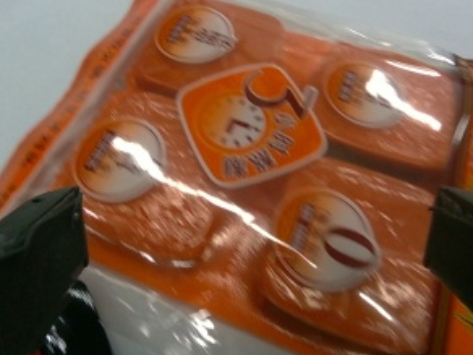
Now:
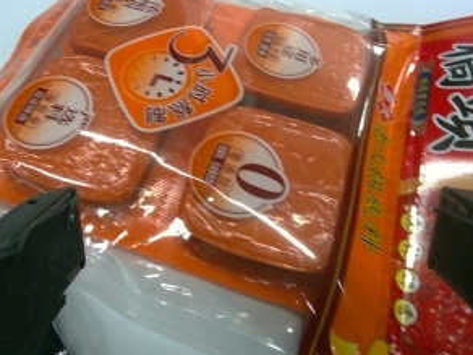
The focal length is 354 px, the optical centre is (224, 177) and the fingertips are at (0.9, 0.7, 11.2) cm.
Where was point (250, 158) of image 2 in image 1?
[337, 220]
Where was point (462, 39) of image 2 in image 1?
out of view
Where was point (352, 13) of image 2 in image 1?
[431, 48]
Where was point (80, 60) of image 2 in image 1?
[149, 99]
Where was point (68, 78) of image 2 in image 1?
[138, 120]
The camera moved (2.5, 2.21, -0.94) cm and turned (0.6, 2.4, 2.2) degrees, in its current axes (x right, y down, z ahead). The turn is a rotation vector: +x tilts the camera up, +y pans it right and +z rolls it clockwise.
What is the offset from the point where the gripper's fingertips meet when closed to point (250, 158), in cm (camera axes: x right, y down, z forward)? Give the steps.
Same point in image 1: (337, 220)
Lens distortion: small
Corrected for the turn = (337, 220) rotated by (-0.6, -2.4, -2.2) degrees = (323, 219)
Parallax in x = 323 - 250 = 73 px
Pixels from centre = 323 - 224 = 99 px
Depth = (focal length × move right - pixels from centre × move ahead) / parallax = (354 × 2.5 - 99 × (-0.94)) / 73 = (885 - (-93.06)) / 73 = 978.06 / 73 = 13.4 cm
Right of the camera = (x - centre x) × depth / focal length = (250 - 224) × 13.4 / 354 = 1.0 cm
Down from the camera = (y - centre y) × depth / focal length = (158 - 177) × 13.4 / 354 = -0.7 cm
From the fingertips = (right, down, depth) - fingertips = (1.0, -0.7, 13.4) - (0.9, 0.7, 11.2) = (0.1, -1.4, 2.2) cm
Would closing now pinch that exact spot? no
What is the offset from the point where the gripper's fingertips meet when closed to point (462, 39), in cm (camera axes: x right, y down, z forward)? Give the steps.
Same point in image 1: out of view, so can't triangulate
Estimated depth ≈ 16.9 cm
Right of the camera ≈ 11.5 cm
Down from the camera ≈ -6.7 cm
From the fingertips = (right, down, depth) - fingertips = (11.5, -6.7, 16.9) - (0.9, 0.7, 11.2) = (10.6, -7.4, 5.7) cm
Would closing now pinch that exact spot? no
